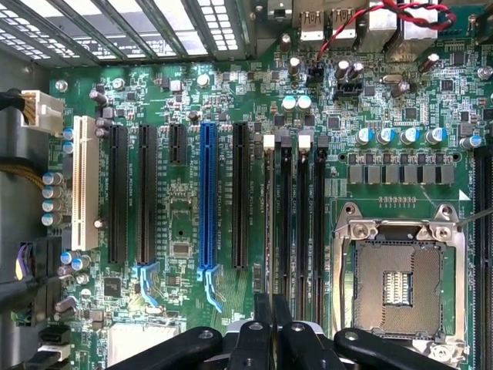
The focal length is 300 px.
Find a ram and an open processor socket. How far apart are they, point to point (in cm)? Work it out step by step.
Ram: at (268, 223), depth ~ 18.9 cm
Open processor socket: at (401, 278), depth ~ 18.3 cm
Difference in the image plane ~ 8.7 cm
Depth difference = 18.9 - 18.3 = 0.6 cm
Distance = sqrt(difference in the image plane**2 + depth difference**2) = sqrt(8.7**2 + 0.6**2) = 8.7 cm
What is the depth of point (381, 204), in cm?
18.6
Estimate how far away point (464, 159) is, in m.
0.180
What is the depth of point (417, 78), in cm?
18.4
